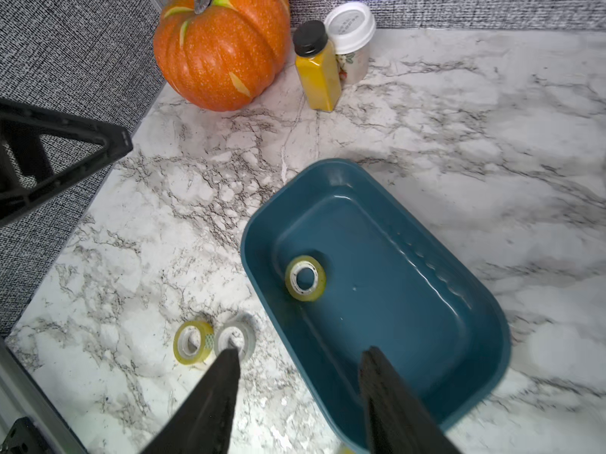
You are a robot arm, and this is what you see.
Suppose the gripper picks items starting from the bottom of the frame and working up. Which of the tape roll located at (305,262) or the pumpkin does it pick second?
the pumpkin
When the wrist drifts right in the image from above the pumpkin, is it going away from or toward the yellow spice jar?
toward
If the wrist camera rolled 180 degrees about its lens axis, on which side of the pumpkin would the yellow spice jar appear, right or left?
left
